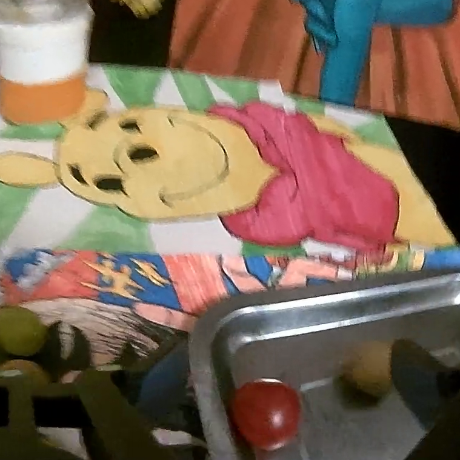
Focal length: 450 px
(1) To widen the gap between the red round fruit seen at x=266, y=409 and the yellow fruit seen at x=20, y=332 by moving only the yellow fruit seen at x=20, y=332, should it be shoved left or right in the image?
Solution: Left
(2) If you flipped this picture across its horizontal axis, on which side of the red round fruit seen at x=266, y=409 would the yellow fruit seen at x=20, y=332 be: right or left?
Solution: Left
